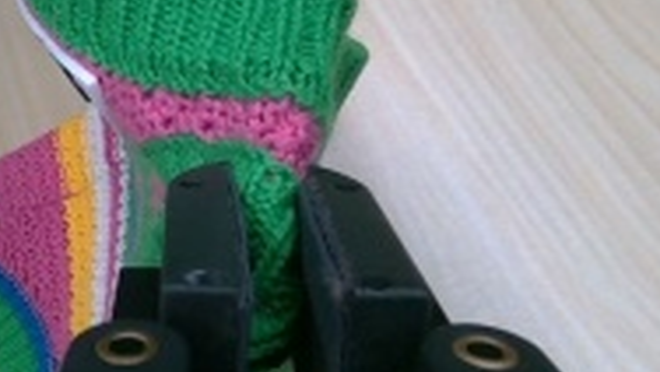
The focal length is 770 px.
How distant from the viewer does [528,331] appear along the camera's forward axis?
10.04 inches

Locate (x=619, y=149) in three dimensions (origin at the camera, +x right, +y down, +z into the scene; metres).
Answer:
(0.097, -0.013, 0.286)

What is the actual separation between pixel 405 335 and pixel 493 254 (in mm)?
196

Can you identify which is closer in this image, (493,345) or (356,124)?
(493,345)

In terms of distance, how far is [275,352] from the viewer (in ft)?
0.309

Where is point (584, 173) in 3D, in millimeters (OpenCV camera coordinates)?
(85, -4, 281)

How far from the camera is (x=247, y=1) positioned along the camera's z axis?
125 mm

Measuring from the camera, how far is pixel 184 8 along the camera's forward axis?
0.124 meters

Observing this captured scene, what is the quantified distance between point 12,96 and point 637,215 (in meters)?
0.232

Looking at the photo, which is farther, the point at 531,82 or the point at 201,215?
the point at 531,82

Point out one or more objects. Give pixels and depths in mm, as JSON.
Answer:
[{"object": "knit", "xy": [180, 12], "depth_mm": 124}]

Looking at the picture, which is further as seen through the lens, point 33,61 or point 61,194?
point 33,61

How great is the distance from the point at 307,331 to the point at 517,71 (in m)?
0.229

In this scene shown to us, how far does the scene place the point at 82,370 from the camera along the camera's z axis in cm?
6.3

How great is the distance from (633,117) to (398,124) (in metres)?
0.081

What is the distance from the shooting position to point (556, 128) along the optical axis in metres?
0.289

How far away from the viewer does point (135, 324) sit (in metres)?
0.070

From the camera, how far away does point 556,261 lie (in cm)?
26.6
